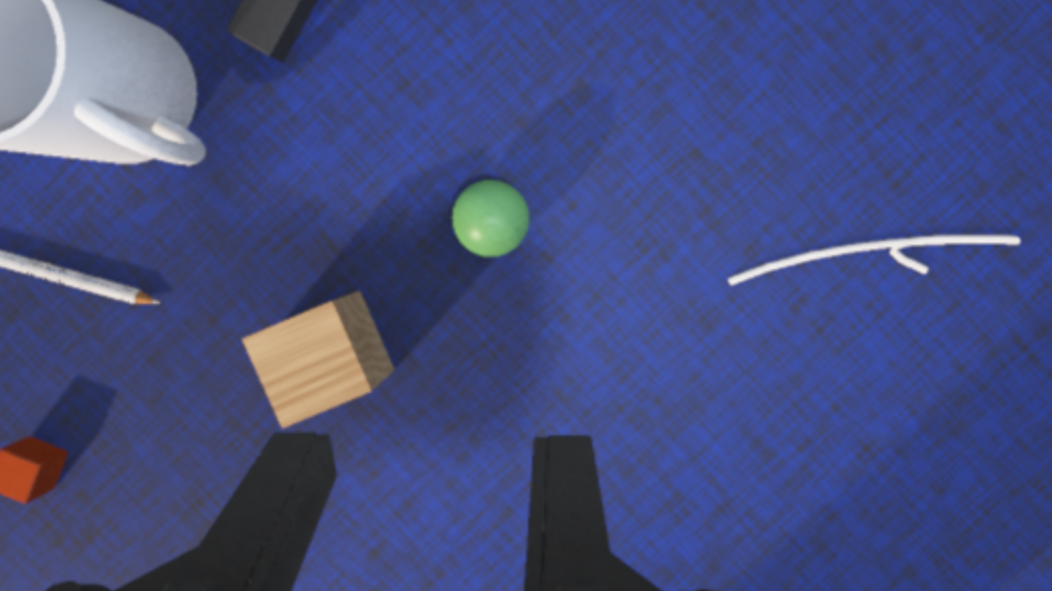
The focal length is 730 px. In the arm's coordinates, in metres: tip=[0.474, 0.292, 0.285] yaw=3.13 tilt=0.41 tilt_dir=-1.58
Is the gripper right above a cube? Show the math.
Cube: at (27, 470)
Spot straight below the gripper: (527, 286)
Offset right in the image ≈ -0.264 m
Offset up in the image ≈ -0.100 m
Image right, in the arm's axes = (cos(yaw), sin(yaw)) = (cos(3.13), sin(3.13)) = (-1.000, 0.012)
Image up, in the arm's axes = (-sin(yaw), cos(yaw)) = (-0.012, -1.000)
Move = offset right × image right + offset up × image up = -0.264 × (-1.000, 0.012) + (-0.100) × (-0.012, -1.000) = (0.265, 0.097) m
Target = tip + move = (0.474, 0.292) + (0.265, 0.097) = (0.739, 0.389) m
Distance to move = √(0.265² + 0.097²) = 0.282 m
Lined up (within 0.02 m)? 0.282 ≥ 0.02, so no
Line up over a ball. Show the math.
Ball: at (490, 217)
Spot straight below the gripper: (527, 286)
Offset right in the image ≈ -0.017 m
Offset up in the image ≈ 0.038 m
Image right, in the arm's axes = (cos(yaw), sin(yaw)) = (cos(3.13), sin(3.13)) = (-1.000, 0.012)
Image up, in the arm's axes = (-sin(yaw), cos(yaw)) = (-0.012, -1.000)
Move = offset right × image right + offset up × image up = -0.017 × (-1.000, 0.012) + 0.038 × (-0.012, -1.000) = (0.017, -0.038) m
Target = tip + move = (0.474, 0.292) + (0.017, -0.038) = (0.491, 0.254) m
Distance to move = √(0.017² + (-0.038)²) = 0.042 m
Lined up already (within 0.02 m)? 0.042 ≥ 0.02, so no
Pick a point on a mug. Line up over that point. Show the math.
Mug: at (1, 63)
Spot straight below the gripper: (527, 286)
Offset right in the image ≈ -0.257 m
Offset up in the image ≈ 0.109 m
Image right, in the arm's axes = (cos(yaw), sin(yaw)) = (cos(3.13), sin(3.13)) = (-1.000, 0.012)
Image up, in the arm's axes = (-sin(yaw), cos(yaw)) = (-0.012, -1.000)
Move = offset right × image right + offset up × image up = -0.257 × (-1.000, 0.012) + 0.109 × (-0.012, -1.000) = (0.256, -0.112) m
Target = tip + move = (0.474, 0.292) + (0.256, -0.112) = (0.730, 0.180) m
Distance to move = √(0.256² + (-0.112)²) = 0.279 m
Lined up already (within 0.02 m)? 0.279 ≥ 0.02, so no
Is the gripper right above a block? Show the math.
Block: at (320, 359)
Spot straight below the gripper: (527, 286)
Offset right in the image ≈ -0.099 m
Offset up in the image ≈ -0.033 m
Image right, in the arm's axes = (cos(yaw), sin(yaw)) = (cos(3.13), sin(3.13)) = (-1.000, 0.012)
Image up, in the arm's axes = (-sin(yaw), cos(yaw)) = (-0.012, -1.000)
Move = offset right × image right + offset up × image up = -0.099 × (-1.000, 0.012) + (-0.033) × (-0.012, -1.000) = (0.099, 0.032) m
Target = tip + move = (0.474, 0.292) + (0.099, 0.032) = (0.573, 0.324) m
Distance to move = √(0.099² + 0.032²) = 0.104 m
Lined up (within 0.02 m)? 0.104 ≥ 0.02, so no
